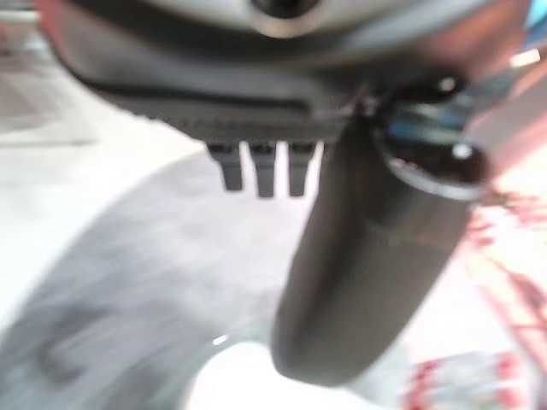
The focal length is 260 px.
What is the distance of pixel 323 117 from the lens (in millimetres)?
59

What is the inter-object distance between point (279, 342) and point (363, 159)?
66mm

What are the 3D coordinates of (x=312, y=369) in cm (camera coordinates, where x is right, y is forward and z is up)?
(0.8, 8.0, -4.8)

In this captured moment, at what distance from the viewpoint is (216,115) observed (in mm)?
61

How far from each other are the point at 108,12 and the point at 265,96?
0.028 meters

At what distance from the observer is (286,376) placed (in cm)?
9.1

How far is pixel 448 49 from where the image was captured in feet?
0.139

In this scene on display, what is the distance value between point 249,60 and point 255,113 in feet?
0.048

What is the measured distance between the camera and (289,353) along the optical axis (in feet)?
0.268

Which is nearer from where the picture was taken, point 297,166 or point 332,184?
point 332,184

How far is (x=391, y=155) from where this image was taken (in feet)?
0.162

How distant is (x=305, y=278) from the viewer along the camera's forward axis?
0.075 metres

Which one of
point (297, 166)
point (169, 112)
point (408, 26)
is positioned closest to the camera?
point (408, 26)

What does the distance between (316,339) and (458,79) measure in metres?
0.070

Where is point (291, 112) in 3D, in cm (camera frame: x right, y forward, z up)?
(0.2, 5.7, 2.3)

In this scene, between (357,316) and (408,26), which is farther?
(357,316)

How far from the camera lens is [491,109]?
0.054 metres

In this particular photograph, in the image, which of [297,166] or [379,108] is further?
[297,166]

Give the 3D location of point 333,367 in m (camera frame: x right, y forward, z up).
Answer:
(0.015, 0.078, -0.046)

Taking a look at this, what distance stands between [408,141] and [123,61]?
2.19 inches

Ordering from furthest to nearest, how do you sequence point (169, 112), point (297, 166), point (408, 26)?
point (297, 166) → point (169, 112) → point (408, 26)

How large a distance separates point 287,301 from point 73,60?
0.079 metres

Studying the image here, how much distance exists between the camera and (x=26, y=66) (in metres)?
0.827
